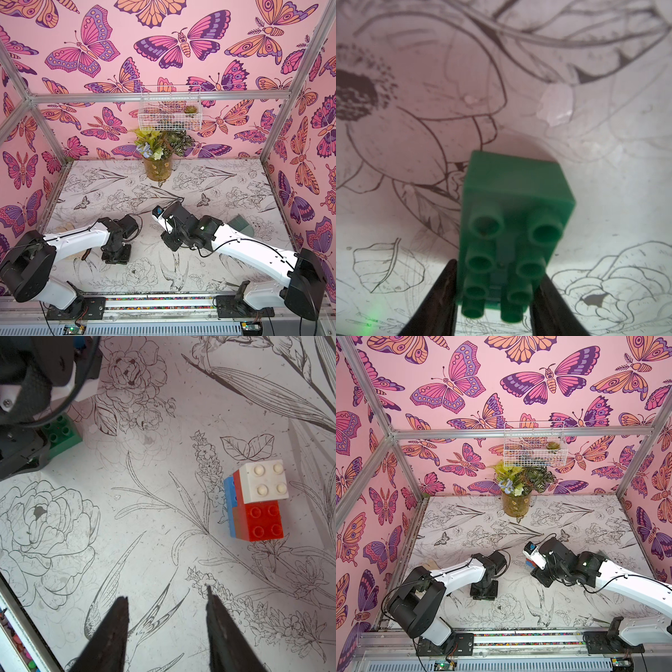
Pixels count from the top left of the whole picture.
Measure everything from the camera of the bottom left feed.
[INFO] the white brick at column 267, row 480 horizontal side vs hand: right
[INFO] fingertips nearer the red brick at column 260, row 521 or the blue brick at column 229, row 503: the red brick
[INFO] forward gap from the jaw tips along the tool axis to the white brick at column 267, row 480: 10cm
